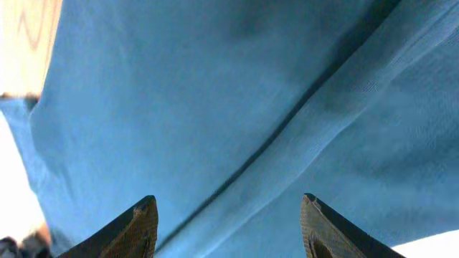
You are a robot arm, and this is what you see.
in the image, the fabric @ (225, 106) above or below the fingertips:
Above.
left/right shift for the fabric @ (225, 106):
Left by 0.2 cm.
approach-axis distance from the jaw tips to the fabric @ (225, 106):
10.8 cm.
